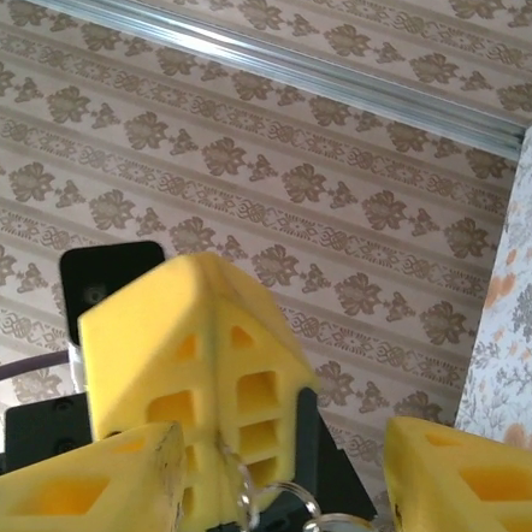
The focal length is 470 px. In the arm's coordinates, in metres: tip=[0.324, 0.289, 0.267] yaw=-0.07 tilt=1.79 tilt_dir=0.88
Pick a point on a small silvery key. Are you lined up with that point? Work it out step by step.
Small silvery key: at (337, 530)
Spot straight below the gripper: (285, 439)
Offset right in the image ≈ -0.025 m (measured in the arm's xy plane; from this camera angle, the point appears right of the landing spot)
Offset up in the image ≈ 0.048 m (measured in the arm's xy plane; from this camera angle, the point appears below the landing spot)
Image right, in the arm's axes = (cos(yaw), sin(yaw)) = (cos(-0.07), sin(-0.07)) = (0.998, -0.070)
Image up, in the arm's axes = (-sin(yaw), cos(yaw)) = (0.070, 0.998)
Move = offset right × image right + offset up × image up = -0.025 × (0.998, -0.070) + 0.048 × (0.070, 0.998) = (-0.022, 0.050) m
Target = tip + move = (0.324, 0.289) + (-0.022, 0.050) = (0.302, 0.339) m
Length of the move = √((-0.022)² + 0.050²) = 0.055 m
Lined up (within 0.02 m)? 0.055 ≥ 0.02, so no
